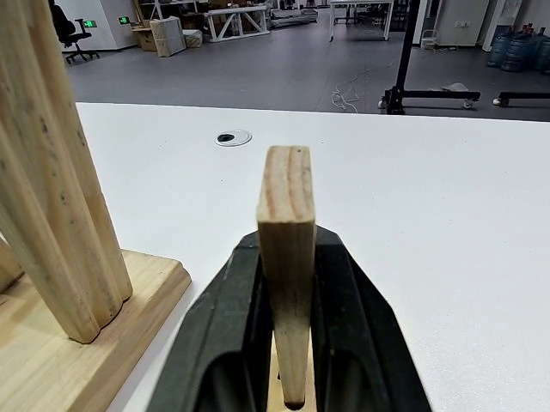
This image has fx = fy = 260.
The distance from the camera to point (506, 232) is 22.4 cm.
In camera coordinates, point (292, 380) has a depth of 10.9 cm.
The photo places point (326, 134) at a depth of 36.3 cm.
